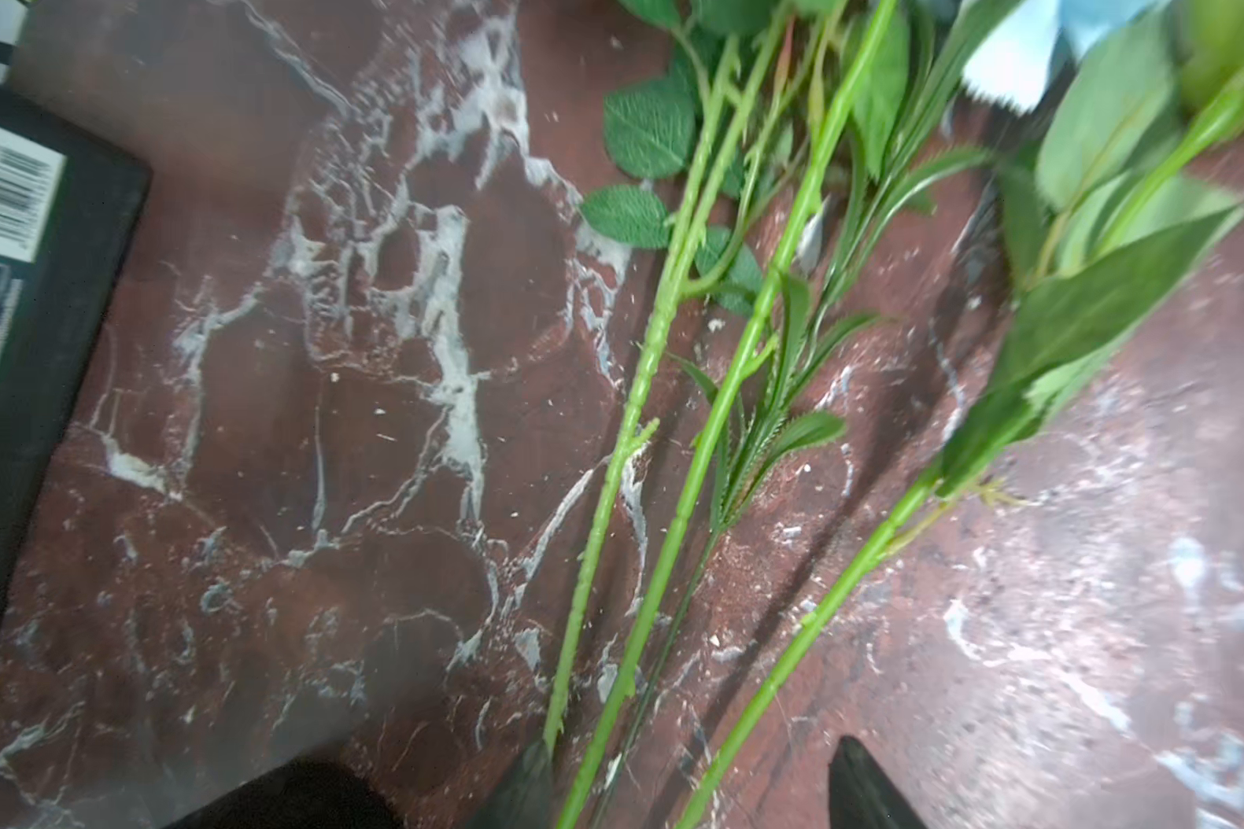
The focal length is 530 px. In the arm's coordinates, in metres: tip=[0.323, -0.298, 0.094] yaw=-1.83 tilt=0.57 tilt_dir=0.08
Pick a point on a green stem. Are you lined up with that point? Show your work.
Green stem: pixel (684, 237)
Spot straight below the gripper: (743, 640)
Gap right in the image: about -0.015 m
Gap up in the image: about 0.122 m
Image right, in the arm's axes = (cos(yaw), sin(yaw)) = (cos(-1.83), sin(-1.83)) = (-0.256, -0.967)
Image up, in the arm's axes = (-sin(yaw), cos(yaw)) = (0.967, -0.256)
Move = gap right * image right + gap up * image up = -0.015 * (-0.256, -0.967) + 0.122 * (0.967, -0.256) = (0.122, -0.017) m
Goal = tip + move = (0.323, -0.298) + (0.122, -0.017) = (0.445, -0.315) m
Length of the move = sqrt(0.122^2 + (-0.017)^2) = 0.123 m
Lined up (within 0.02 m)? 0.123 >= 0.02, so no
